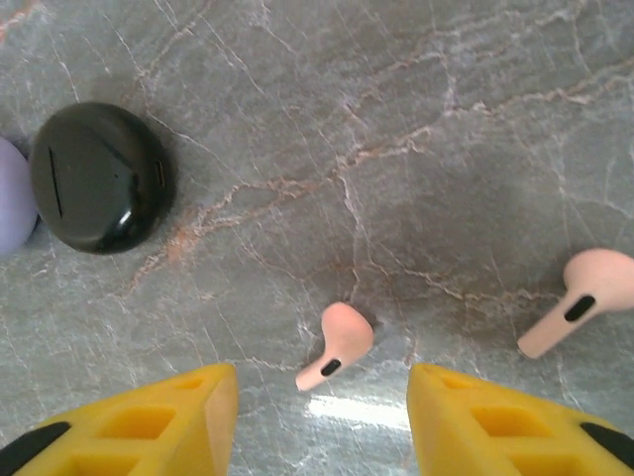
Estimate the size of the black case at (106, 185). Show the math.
Actual size ≈ 4.7 cm
Edge pixels: (49, 118), (147, 234)
Size in the image = √((147 - 49)² + (234 - 118)²) = 152 px
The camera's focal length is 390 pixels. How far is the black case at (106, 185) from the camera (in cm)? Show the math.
Depth = focal length · actual size / size in the image = 390 · 4.7 / 152 = 12.1 cm
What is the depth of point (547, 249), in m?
0.10
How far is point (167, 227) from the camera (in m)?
0.14
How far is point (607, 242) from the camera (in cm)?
9.3
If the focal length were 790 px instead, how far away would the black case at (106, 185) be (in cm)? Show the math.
Depth = focal length · actual size / size in the image = 790 · 4.7 / 152 = 24.4 cm
